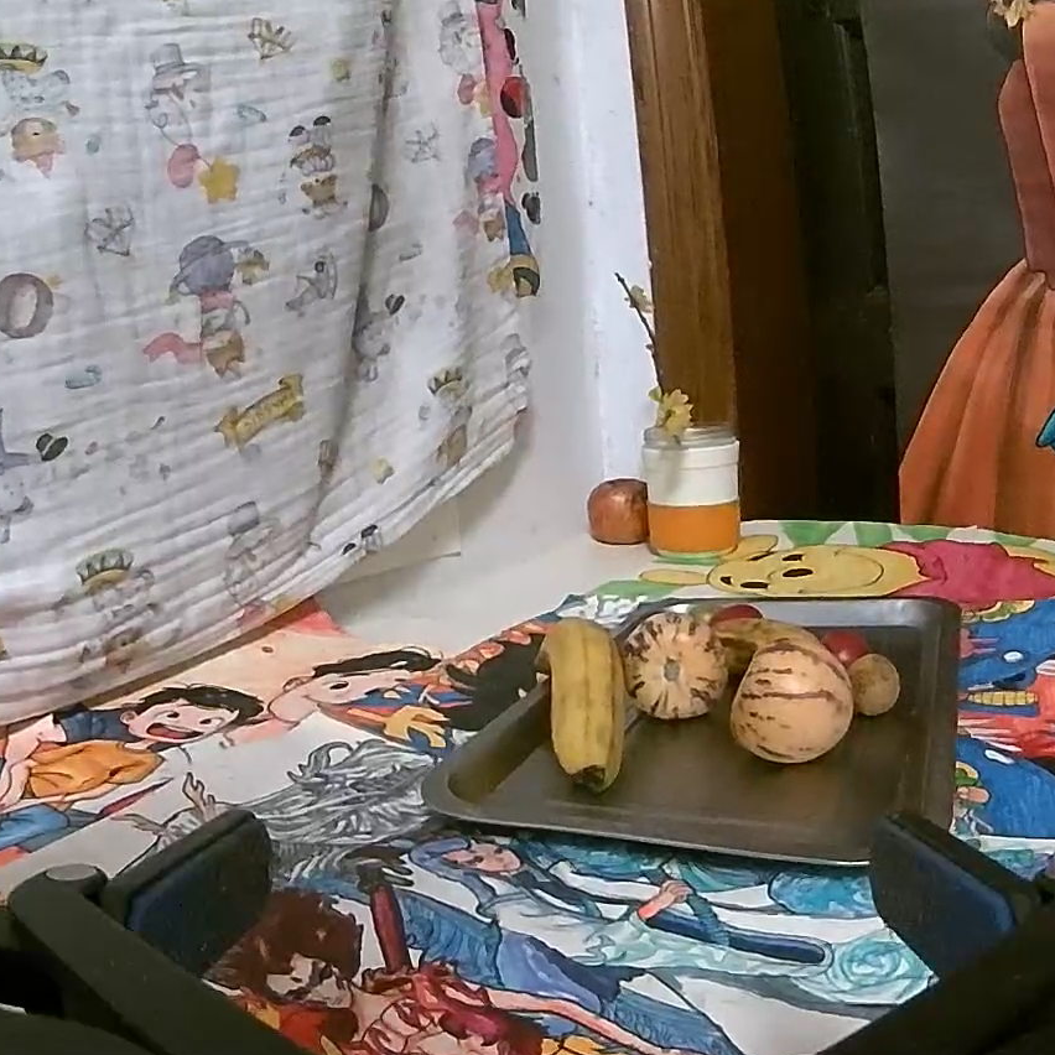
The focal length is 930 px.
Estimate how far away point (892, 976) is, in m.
0.239
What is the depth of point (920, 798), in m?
0.317
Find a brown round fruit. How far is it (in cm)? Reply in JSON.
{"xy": [618, 505], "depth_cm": 84.3}
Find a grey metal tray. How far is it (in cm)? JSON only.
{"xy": [694, 790], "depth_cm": 37.4}
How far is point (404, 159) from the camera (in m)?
0.642
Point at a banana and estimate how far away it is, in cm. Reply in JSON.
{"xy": [583, 661], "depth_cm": 41.6}
